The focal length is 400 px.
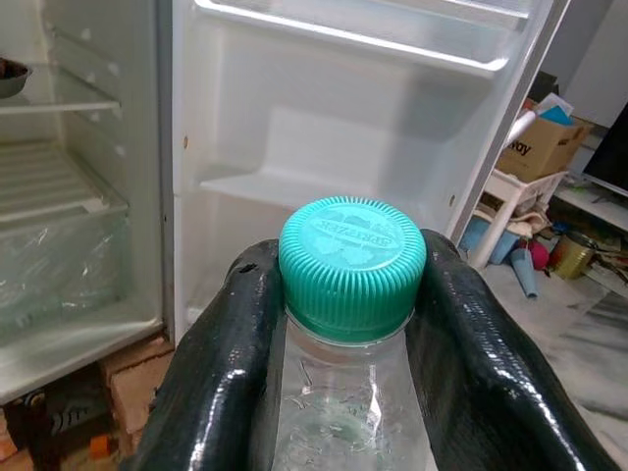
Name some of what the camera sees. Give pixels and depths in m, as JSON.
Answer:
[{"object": "teal cap", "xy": [352, 266], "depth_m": 0.076}]

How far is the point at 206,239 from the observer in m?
0.602

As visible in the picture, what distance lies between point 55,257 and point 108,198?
0.127 metres

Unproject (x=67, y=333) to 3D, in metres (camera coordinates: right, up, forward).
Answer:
(-0.447, -0.186, 0.720)

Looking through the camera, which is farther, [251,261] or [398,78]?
[398,78]

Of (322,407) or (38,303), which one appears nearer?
(322,407)

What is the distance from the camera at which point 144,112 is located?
56.3 cm

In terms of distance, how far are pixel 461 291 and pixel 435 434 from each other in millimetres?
28

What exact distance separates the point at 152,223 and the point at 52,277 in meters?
0.196

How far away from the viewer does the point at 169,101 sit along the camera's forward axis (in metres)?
0.517

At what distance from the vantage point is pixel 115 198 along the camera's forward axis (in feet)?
2.282

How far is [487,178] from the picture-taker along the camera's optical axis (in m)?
0.438

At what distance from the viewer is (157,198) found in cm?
63.0

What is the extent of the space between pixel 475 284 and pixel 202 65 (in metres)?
0.469

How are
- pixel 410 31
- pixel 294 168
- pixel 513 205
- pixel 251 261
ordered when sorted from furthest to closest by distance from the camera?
pixel 513 205
pixel 294 168
pixel 410 31
pixel 251 261

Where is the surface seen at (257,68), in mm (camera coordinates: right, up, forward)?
(-69, 198, 484)

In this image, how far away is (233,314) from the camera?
6.6cm

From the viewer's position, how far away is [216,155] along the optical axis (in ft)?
1.780
